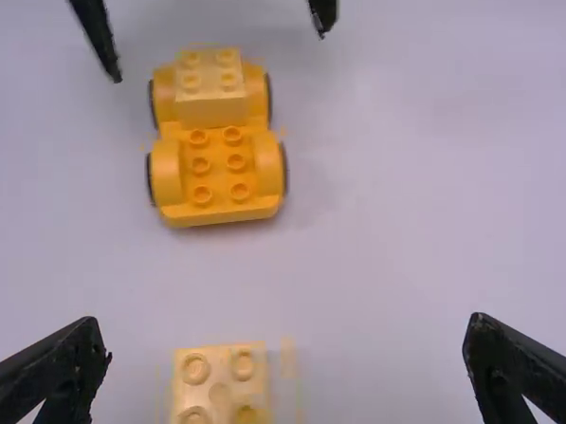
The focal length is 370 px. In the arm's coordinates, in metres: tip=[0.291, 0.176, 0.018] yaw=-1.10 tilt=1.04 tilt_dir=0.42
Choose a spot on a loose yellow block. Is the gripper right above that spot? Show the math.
Loose yellow block: at (219, 390)
Going straight down, the gripper lands at: (271, 373)
Error right in the picture ≈ -0.018 m
Error up in the picture ≈ -0.009 m
Picture right, in the arm's axes = (cos(yaw), sin(yaw)) = (cos(-1.10), sin(-1.10)) = (0.454, -0.891)
Picture up, in the arm's axes = (-sin(yaw), cos(yaw)) = (0.891, 0.454)
Move = error right * picture right + error up * picture up = -0.018 * (0.454, -0.891) + (-0.009) * (0.891, 0.454) = (-0.016, 0.012) m
Target = tip + move = (0.291, 0.176) + (-0.016, 0.012) = (0.275, 0.188) m
Length of the move = sqrt((-0.016)^2 + 0.012^2) = 0.02000 m
Lined up (within 0.02 m)? 0.02000 >= 0.02, so no
